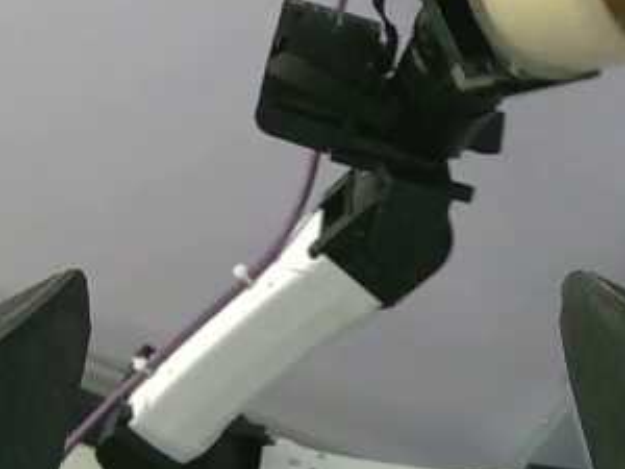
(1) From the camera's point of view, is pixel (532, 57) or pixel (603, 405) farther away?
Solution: pixel (532, 57)
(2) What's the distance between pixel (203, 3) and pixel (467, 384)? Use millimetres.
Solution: 486 millimeters
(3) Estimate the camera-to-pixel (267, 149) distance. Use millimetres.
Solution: 769 millimeters
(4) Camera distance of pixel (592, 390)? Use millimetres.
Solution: 131 millimeters
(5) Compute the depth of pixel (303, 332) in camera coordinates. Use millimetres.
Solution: 478 millimeters
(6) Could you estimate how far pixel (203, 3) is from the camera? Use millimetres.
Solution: 704 millimeters
